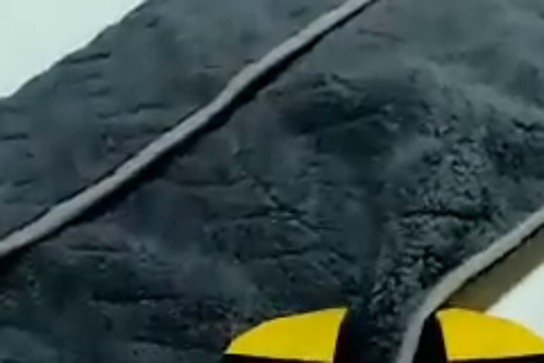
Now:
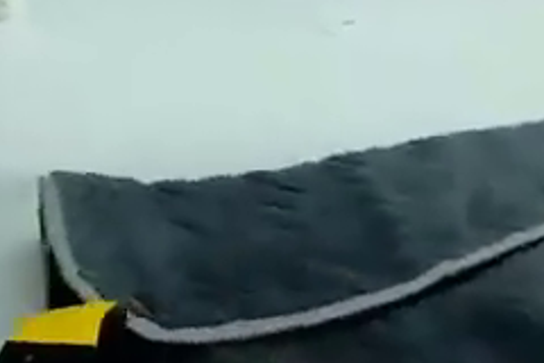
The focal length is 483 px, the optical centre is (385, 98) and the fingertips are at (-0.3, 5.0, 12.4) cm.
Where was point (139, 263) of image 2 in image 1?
out of view
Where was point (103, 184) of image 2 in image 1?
out of view
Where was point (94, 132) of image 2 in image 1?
out of view
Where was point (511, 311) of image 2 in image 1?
[325, 95]
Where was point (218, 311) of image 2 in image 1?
[38, 206]
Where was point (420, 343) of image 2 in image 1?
[231, 163]
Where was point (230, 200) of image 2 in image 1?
[43, 95]
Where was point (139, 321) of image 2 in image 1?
out of view
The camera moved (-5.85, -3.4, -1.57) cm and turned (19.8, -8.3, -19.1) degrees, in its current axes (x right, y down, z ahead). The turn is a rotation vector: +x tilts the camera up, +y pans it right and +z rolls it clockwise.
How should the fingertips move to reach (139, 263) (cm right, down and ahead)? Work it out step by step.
Match in image 1: out of view, so can't triangulate
Depth ≈ 17.3 cm
Right of the camera ≈ -10.2 cm
Down from the camera ≈ 6.8 cm
From the fingertips = (right, down, depth) − fingertips = (-10.2, 6.8, 17.3) − (-0.3, 5.0, 12.4) = (-9.9, 1.8, 4.9) cm
Between the fingers? no
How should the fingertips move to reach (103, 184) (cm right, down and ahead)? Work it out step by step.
Match in image 1: out of view, so can't triangulate
Depth ≈ 20.6 cm
Right of the camera ≈ -13.9 cm
Down from the camera ≈ 4.2 cm
From the fingertips = (right, down, depth) − fingertips = (-13.9, 4.2, 20.6) − (-0.3, 5.0, 12.4) = (-13.6, -0.8, 8.2) cm
Between the fingers? no
